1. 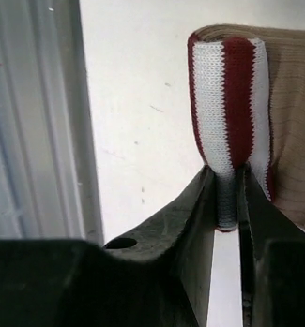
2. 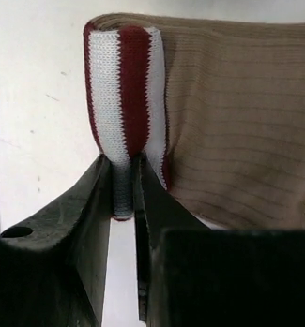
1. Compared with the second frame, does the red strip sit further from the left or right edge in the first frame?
left
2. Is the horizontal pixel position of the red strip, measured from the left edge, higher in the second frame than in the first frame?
no
